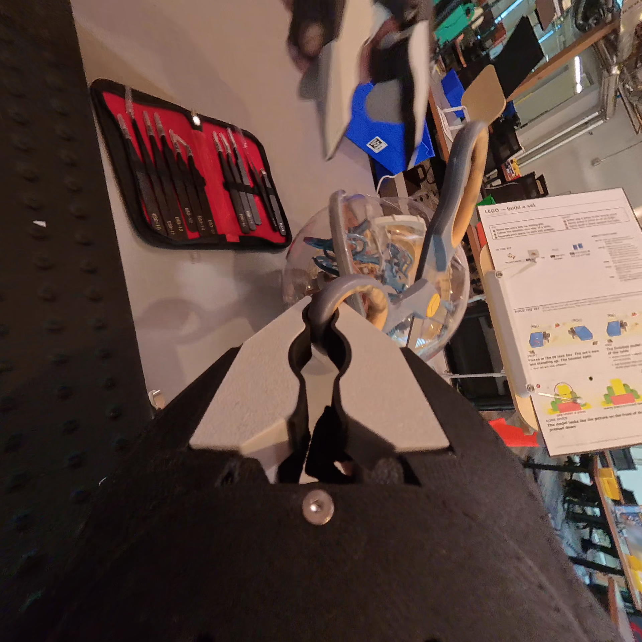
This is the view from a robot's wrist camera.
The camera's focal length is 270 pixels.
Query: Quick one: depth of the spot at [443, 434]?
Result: Roughly 6.6 centimeters.
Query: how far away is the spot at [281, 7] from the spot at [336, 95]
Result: Close to 56.3 centimeters.
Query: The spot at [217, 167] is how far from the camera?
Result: 31.8 centimeters, roughly.
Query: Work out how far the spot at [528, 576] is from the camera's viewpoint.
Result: The spot at [528, 576] sits about 4.2 centimeters away.
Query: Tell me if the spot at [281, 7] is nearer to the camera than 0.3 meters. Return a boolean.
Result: false
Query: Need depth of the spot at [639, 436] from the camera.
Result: Depth: 41.7 centimeters.
